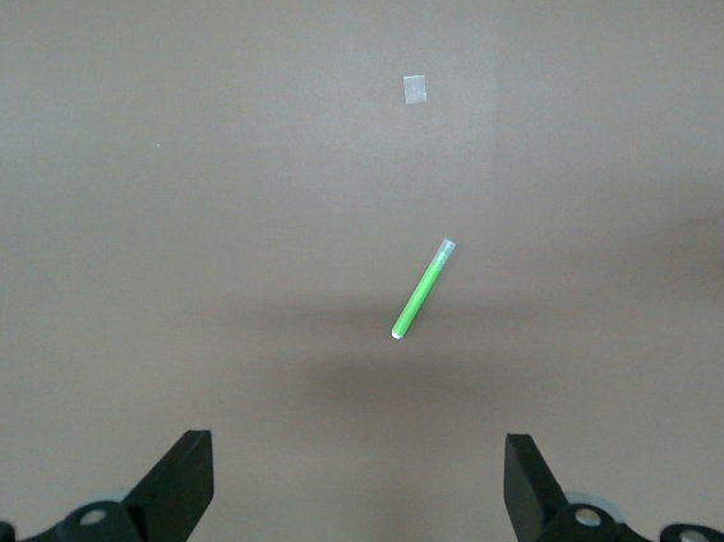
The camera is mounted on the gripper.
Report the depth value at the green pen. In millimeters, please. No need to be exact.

580

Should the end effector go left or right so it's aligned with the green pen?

right

